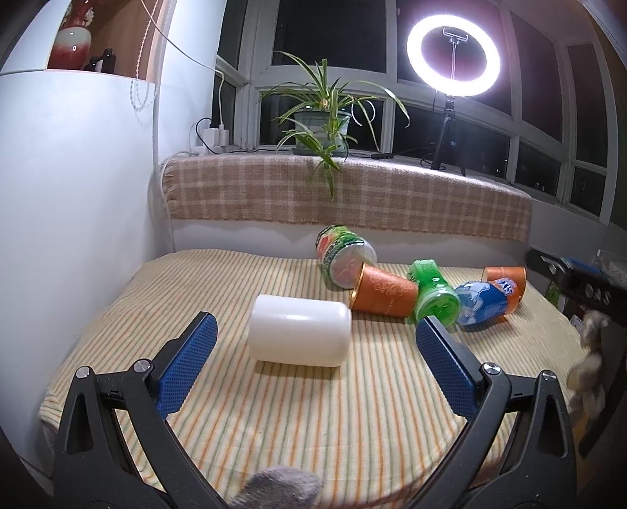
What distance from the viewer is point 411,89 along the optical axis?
3.130ft

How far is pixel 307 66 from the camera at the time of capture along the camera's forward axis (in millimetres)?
442

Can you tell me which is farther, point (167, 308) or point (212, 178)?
point (212, 178)

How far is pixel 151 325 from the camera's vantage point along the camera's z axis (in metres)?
0.256

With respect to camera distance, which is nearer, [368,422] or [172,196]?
[368,422]

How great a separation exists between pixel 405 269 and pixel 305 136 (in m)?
0.312

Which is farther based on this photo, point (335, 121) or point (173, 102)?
point (173, 102)

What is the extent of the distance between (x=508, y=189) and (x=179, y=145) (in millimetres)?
841

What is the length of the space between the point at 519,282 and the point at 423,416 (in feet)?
1.024

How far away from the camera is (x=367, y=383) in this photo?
21.9 cm

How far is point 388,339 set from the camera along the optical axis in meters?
0.282

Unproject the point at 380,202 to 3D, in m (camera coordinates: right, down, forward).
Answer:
(0.131, -0.091, 0.462)

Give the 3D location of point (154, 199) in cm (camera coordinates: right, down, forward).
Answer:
(-36.3, -11.2, 45.6)

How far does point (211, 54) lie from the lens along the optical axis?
0.528 m

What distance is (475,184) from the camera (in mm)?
437

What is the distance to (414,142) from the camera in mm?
1099

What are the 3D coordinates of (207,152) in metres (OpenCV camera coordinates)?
(-0.290, -0.263, 0.575)

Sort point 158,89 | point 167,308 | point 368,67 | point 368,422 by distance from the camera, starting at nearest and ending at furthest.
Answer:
point 368,422, point 167,308, point 158,89, point 368,67

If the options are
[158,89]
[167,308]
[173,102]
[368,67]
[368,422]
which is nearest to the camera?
[368,422]

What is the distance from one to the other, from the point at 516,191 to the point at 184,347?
0.710 metres

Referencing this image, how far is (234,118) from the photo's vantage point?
1.001 meters

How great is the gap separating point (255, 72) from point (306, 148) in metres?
0.797

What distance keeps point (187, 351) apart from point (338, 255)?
0.290m
